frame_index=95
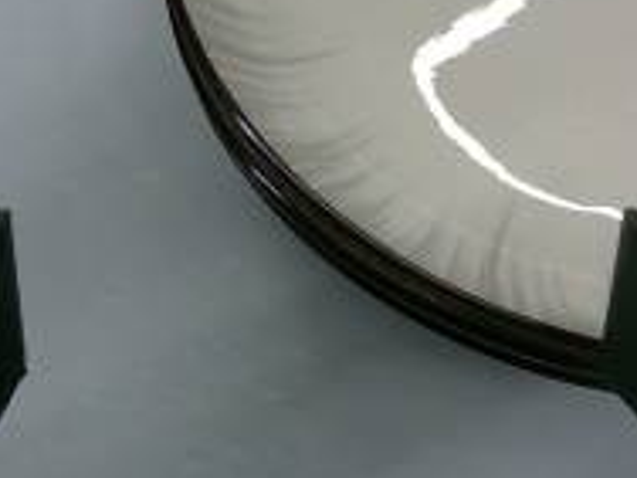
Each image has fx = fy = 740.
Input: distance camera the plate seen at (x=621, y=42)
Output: 16.5 centimeters
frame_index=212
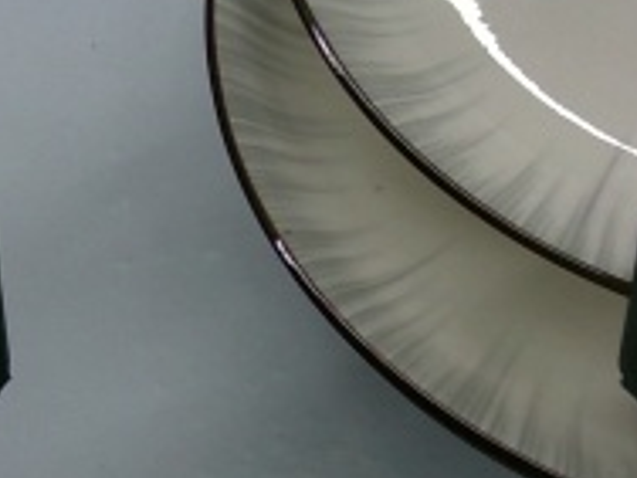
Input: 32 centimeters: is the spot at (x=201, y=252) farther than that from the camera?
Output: no
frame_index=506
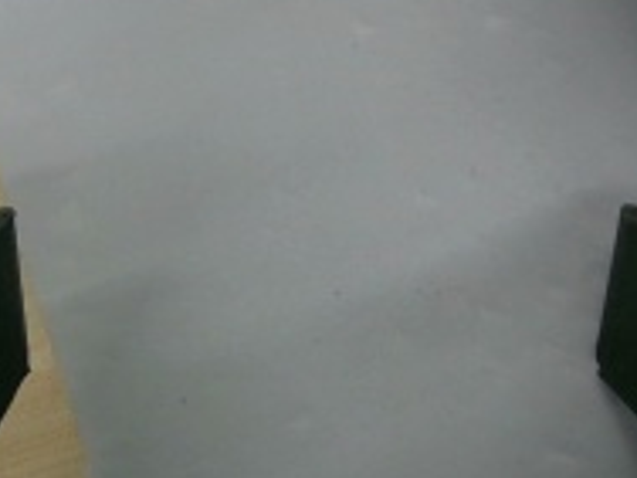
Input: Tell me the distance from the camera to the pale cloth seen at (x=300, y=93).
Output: 11.5 centimeters
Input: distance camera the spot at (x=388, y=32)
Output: 11.5 centimeters
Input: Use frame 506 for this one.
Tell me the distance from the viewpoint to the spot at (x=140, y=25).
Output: 12.0 centimeters
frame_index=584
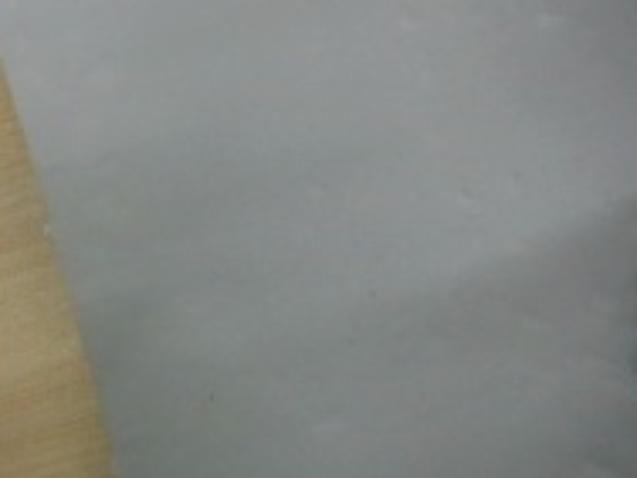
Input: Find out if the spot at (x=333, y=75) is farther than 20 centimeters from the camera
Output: no
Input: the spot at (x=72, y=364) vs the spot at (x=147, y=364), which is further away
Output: the spot at (x=72, y=364)
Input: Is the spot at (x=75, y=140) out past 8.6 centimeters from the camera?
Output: yes
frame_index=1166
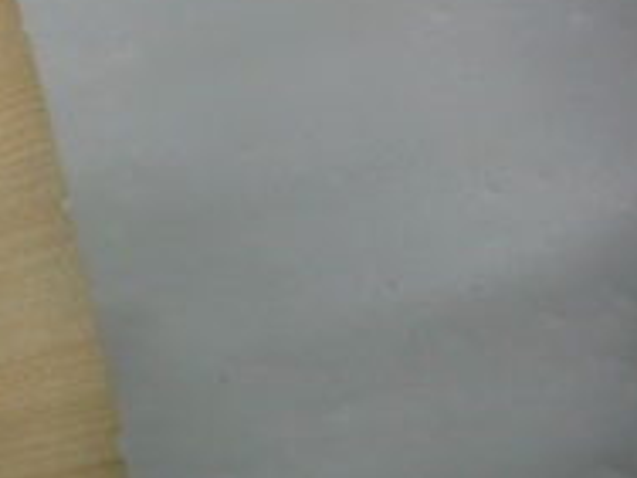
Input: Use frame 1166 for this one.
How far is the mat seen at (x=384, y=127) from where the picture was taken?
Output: 11.0 centimeters
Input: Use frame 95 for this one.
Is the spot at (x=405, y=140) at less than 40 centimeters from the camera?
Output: yes
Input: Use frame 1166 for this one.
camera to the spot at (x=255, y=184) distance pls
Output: 11.1 centimeters
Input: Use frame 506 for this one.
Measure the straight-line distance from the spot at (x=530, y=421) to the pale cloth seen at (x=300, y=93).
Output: 5.8 centimeters
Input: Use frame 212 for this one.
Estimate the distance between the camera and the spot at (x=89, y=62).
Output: 17.6 centimeters
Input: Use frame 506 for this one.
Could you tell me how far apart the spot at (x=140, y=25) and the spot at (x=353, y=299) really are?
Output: 5.8 centimeters
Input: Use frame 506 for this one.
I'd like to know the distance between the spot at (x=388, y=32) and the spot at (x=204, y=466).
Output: 7.1 centimeters
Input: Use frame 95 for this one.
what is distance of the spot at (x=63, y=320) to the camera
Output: 15.5 centimeters
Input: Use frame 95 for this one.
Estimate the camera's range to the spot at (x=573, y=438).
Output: 14.8 centimeters
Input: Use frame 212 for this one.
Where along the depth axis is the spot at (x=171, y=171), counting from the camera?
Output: 16.4 centimeters
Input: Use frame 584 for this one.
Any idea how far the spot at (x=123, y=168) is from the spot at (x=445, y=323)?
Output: 5.5 centimeters
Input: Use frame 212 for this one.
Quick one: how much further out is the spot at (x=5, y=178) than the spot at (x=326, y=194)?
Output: 4.3 centimeters
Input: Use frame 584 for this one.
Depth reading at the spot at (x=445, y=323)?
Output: 10.5 centimeters
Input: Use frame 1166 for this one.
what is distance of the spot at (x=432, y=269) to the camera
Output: 10.6 centimeters
